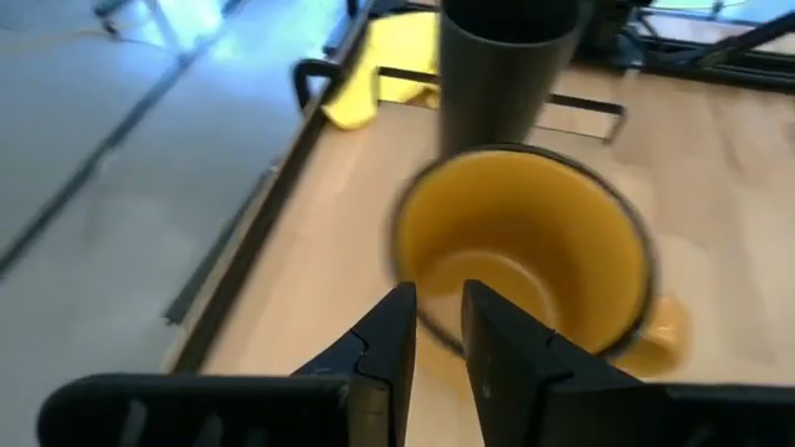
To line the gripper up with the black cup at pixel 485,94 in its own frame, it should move 0.04 metres to the right and 0.05 metres up.
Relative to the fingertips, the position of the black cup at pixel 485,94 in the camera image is higher.
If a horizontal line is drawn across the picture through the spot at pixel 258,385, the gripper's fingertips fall above it.
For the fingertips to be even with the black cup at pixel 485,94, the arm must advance 0.14 metres.
